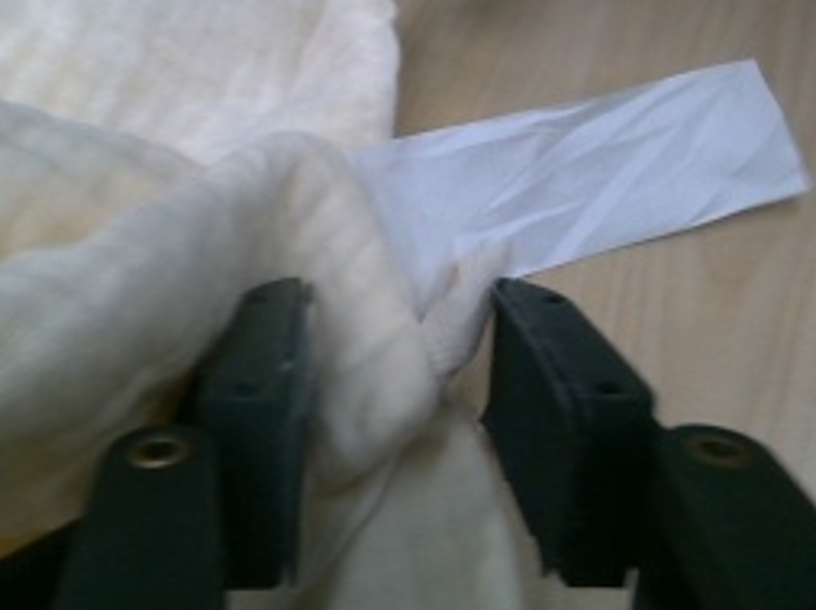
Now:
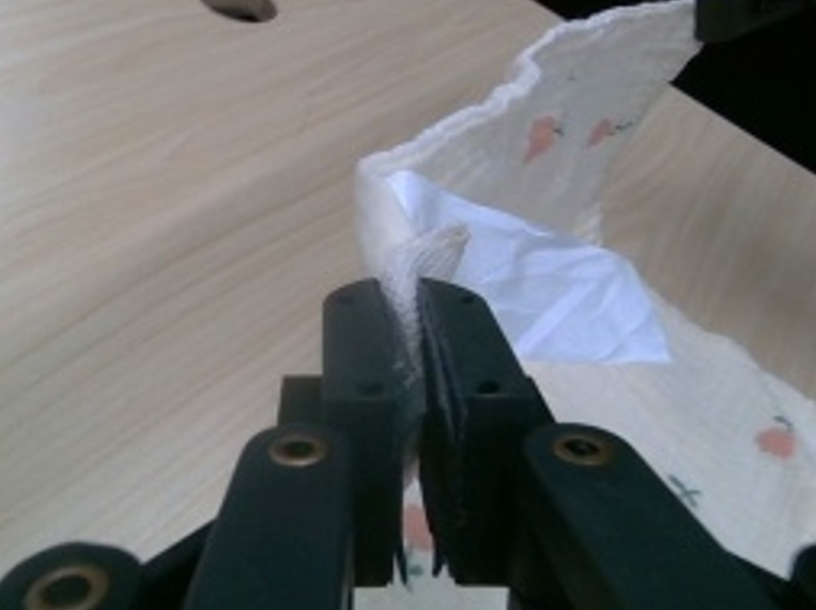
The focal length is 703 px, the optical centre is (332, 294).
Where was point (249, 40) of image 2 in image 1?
out of view
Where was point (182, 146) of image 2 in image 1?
out of view
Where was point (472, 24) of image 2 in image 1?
out of view
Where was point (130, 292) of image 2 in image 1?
out of view
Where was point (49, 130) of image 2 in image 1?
out of view
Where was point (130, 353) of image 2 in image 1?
out of view
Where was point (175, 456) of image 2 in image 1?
out of view
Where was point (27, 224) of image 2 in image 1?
out of view
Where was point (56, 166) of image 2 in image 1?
out of view
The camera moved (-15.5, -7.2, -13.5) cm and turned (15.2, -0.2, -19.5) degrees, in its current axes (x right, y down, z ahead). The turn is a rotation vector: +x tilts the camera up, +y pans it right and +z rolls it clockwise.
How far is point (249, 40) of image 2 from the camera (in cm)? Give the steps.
Same point in image 1: out of view, so can't triangulate
Estimated depth ≈ 40.8 cm
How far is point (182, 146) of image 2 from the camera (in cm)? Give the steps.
Same point in image 1: out of view, so can't triangulate
Estimated depth ≈ 33.0 cm
